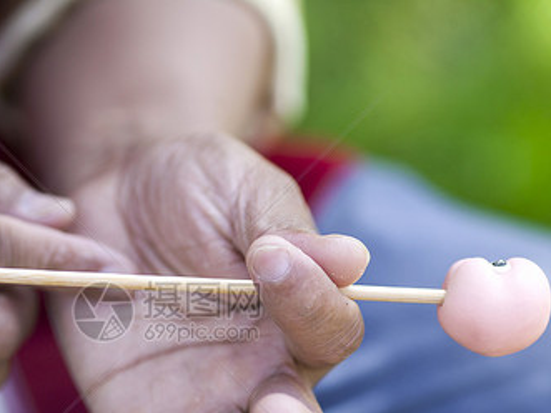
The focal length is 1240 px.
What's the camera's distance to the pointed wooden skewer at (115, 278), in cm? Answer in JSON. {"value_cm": 35.2}
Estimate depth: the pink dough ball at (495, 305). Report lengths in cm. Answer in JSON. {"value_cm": 34.6}
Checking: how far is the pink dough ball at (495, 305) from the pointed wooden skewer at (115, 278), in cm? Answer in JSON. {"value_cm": 10.7}
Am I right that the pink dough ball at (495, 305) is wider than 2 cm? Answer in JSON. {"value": true}
